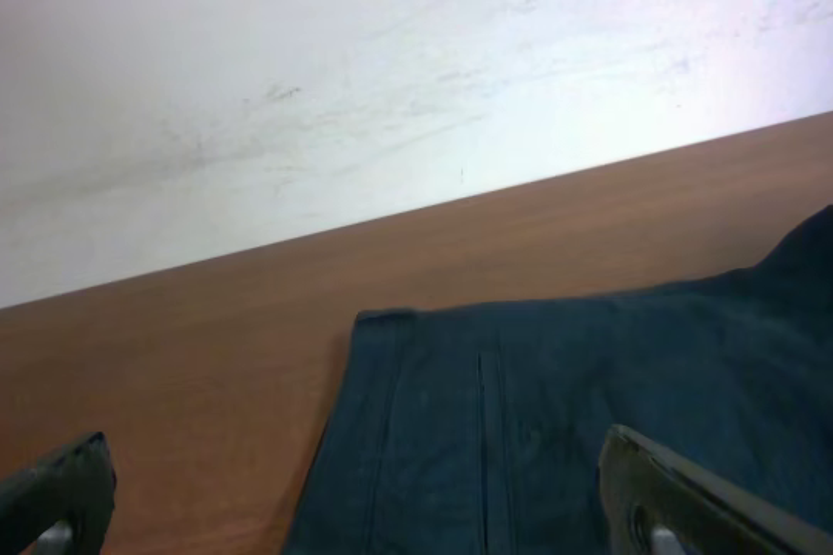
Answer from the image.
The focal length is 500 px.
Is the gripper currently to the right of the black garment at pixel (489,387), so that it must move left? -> Nope
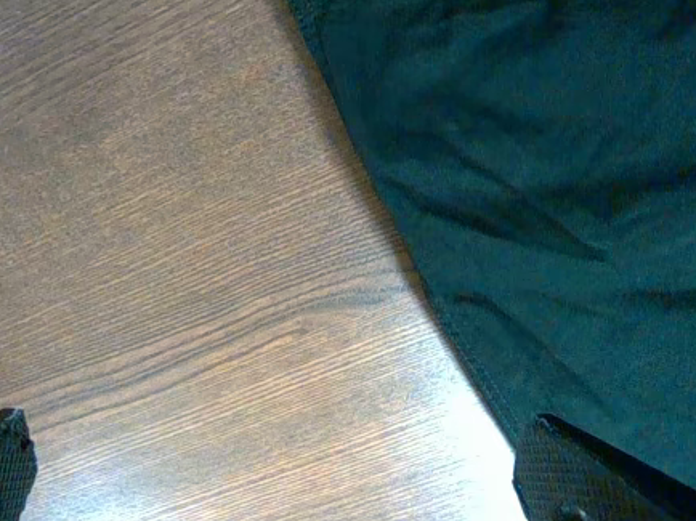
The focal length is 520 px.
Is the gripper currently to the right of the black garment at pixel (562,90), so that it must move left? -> Nope
